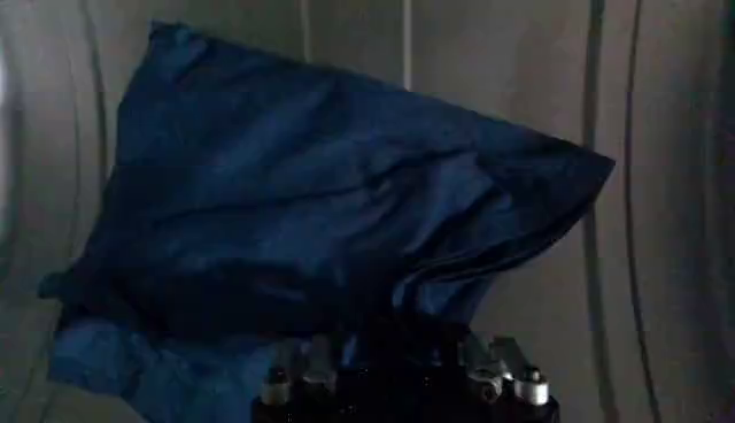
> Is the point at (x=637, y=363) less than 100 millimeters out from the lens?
No
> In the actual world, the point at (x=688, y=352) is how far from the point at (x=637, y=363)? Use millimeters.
About 32 millimeters
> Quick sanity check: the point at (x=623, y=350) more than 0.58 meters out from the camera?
No
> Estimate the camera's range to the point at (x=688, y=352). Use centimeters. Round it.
About 24 centimeters
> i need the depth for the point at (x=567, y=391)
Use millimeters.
About 250 millimeters
